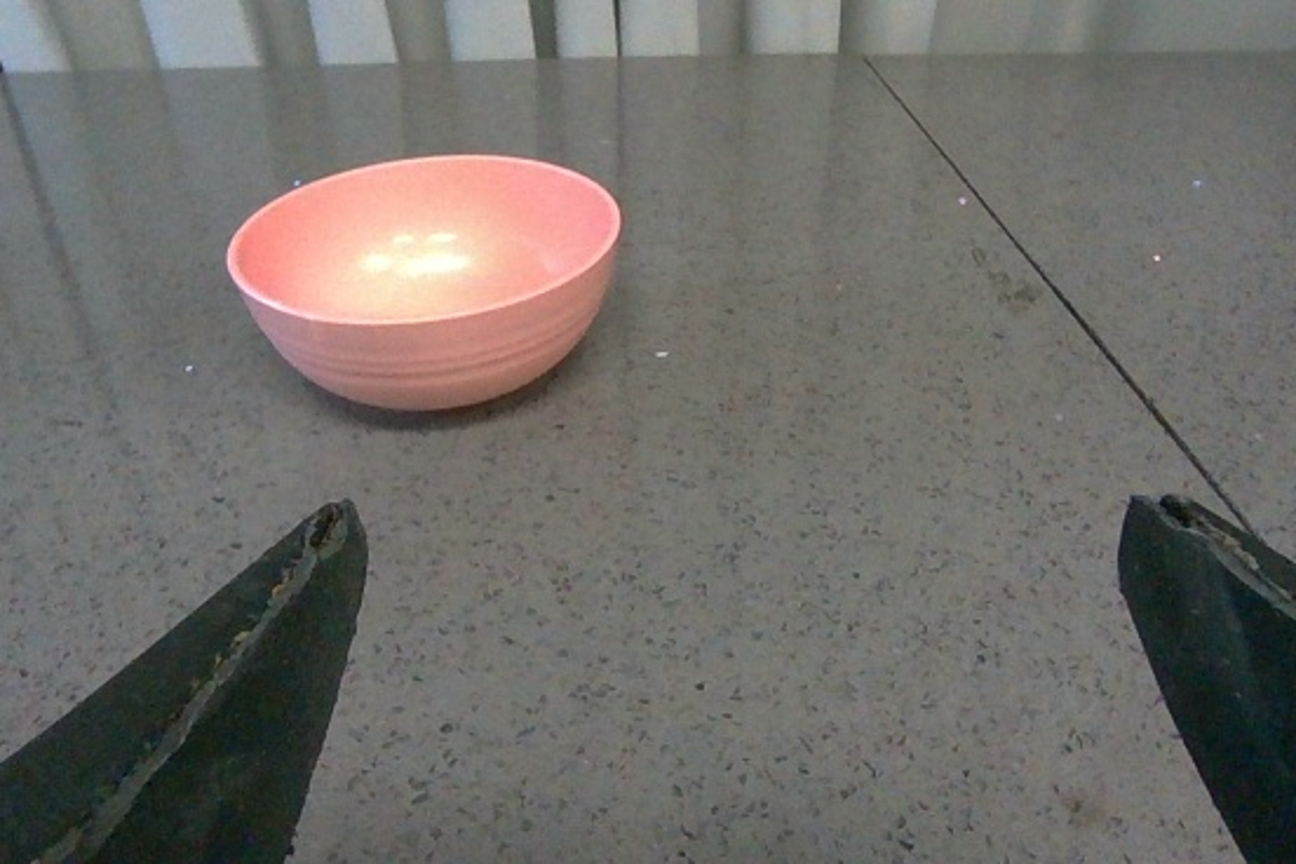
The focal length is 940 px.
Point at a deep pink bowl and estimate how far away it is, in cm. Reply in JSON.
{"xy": [430, 285], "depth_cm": 39.2}
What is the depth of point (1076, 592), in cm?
25.2
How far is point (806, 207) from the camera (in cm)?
47.6
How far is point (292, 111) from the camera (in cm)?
61.6
